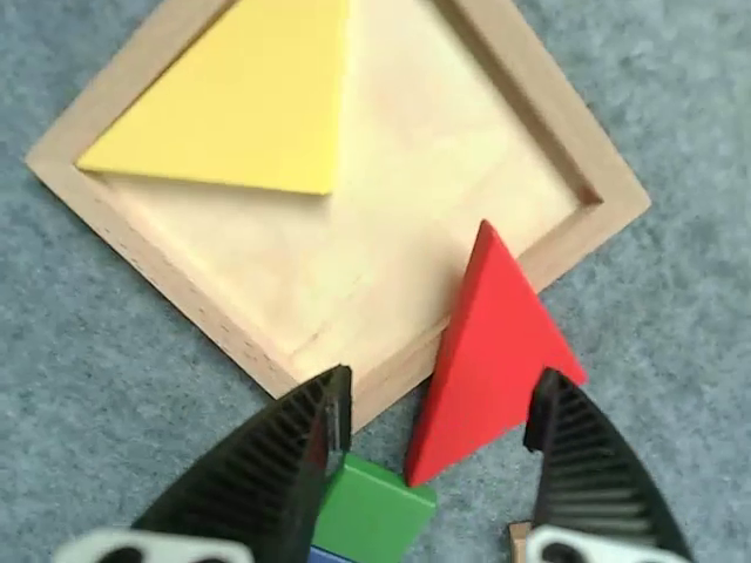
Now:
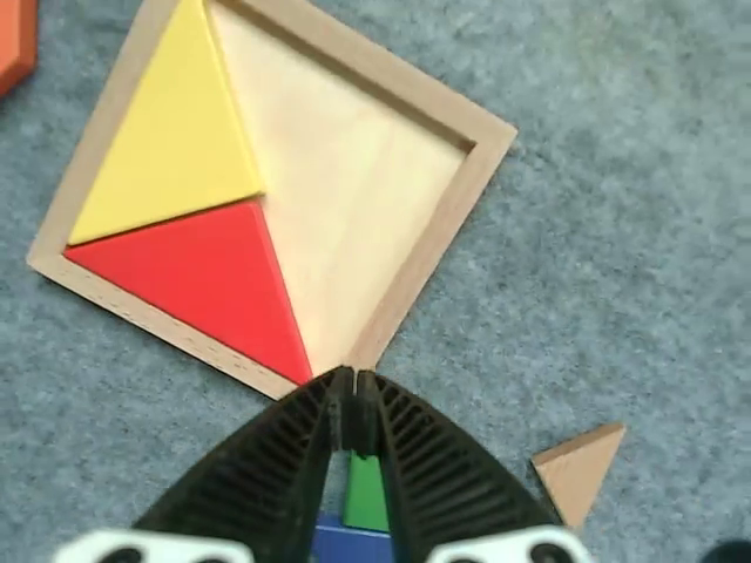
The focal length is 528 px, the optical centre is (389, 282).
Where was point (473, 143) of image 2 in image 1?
[598, 199]
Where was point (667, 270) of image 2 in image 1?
[717, 389]
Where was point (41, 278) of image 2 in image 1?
[36, 180]
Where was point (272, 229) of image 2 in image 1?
[332, 214]
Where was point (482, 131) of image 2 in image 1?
[614, 190]
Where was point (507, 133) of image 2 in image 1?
[640, 202]
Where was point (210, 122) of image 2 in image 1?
[307, 70]
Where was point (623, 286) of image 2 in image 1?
[669, 391]
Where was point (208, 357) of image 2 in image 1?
[216, 333]
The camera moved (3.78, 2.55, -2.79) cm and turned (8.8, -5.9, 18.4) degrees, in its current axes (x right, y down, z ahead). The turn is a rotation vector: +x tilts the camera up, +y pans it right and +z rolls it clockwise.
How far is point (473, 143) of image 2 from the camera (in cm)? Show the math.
Same point in image 1: (598, 199)
Lens distortion: small
With the camera's turn undone = (598, 199) rotated by (-8.8, 5.9, -18.4) degrees = (632, 206)
Parallax in x = 632 - 473 = 159 px
Pixels from centre = 632 - 389 = 243 px
Depth = (focal length * move right - pixels from centre * move ahead) / parallax = (528 * 3.78 - 243 * (-2.79)) / 159 = (1995.84 - (-677.97)) / 159 = 2673.81 / 159 = 16.8 cm
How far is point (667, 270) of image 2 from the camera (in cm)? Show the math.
Same point in image 1: (717, 389)
Lens distortion: small
With the camera's turn undone = (717, 389) rotated by (-8.8, 5.9, -18.4) degrees = (842, 355)
Parallax in x = 842 - 667 = 175 px
Pixels from centre = 842 - 389 = 453 px
Depth = (focal length * move right - pixels from centre * move ahead) / parallax = (528 * 3.78 - 453 * (-2.79)) / 175 = (1995.84 - (-1263.87)) / 175 = 3259.71 / 175 = 18.6 cm
